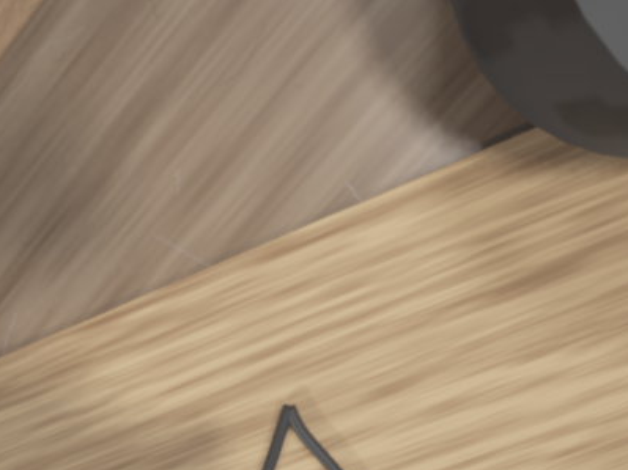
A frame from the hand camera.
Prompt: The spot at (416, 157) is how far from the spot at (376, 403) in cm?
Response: Roughly 6 cm.

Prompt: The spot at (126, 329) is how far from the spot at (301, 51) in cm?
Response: Roughly 8 cm.

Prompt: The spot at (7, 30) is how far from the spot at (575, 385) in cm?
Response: Roughly 92 cm.

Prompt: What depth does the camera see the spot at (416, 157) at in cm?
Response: Depth: 14 cm.

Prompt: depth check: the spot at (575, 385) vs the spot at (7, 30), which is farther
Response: I think the spot at (7, 30).

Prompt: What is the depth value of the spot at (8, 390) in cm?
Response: 14 cm.

